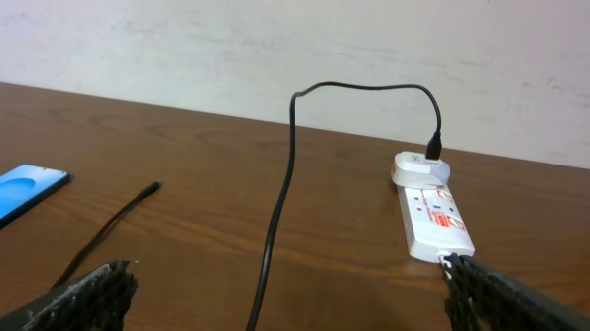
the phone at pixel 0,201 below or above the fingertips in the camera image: Above
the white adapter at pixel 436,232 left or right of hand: Right
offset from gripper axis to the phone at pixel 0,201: Left: 31.3 cm, then down: 10.5 cm
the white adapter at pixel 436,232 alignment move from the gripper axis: Right: 16.2 cm, then down: 12.9 cm
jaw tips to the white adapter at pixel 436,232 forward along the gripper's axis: 21.3 cm
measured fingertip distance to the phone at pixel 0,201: 40.4 cm
